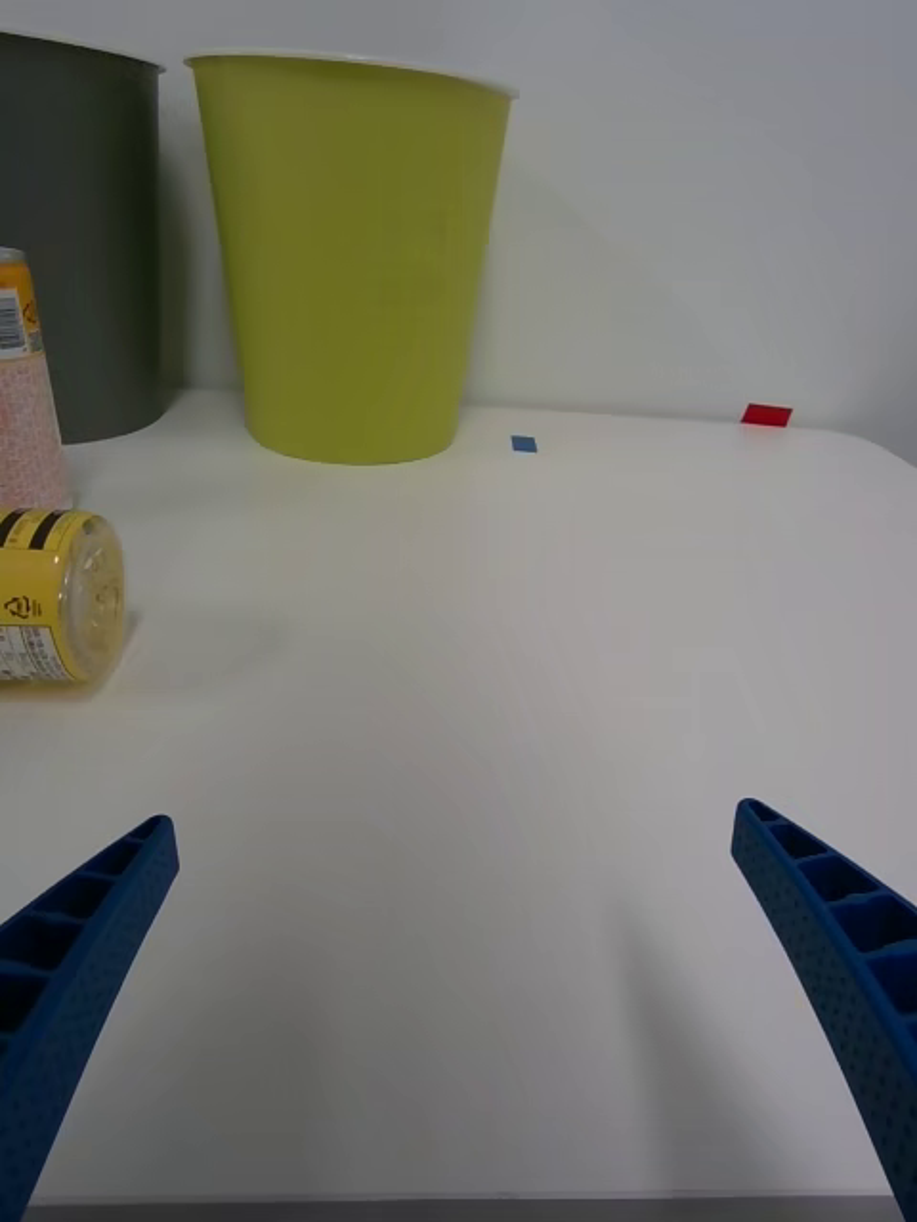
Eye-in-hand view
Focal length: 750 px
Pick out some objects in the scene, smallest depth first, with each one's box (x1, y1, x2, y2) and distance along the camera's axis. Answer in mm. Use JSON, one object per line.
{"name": "yellow plastic bottle", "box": [0, 508, 124, 684], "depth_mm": 254}
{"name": "green trash bin", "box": [189, 50, 514, 464], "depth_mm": 423}
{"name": "dark gray trash bin", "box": [0, 32, 164, 441], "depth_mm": 443}
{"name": "blue tape square", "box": [512, 435, 537, 453], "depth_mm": 589}
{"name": "red tape piece", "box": [741, 403, 793, 428], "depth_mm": 691}

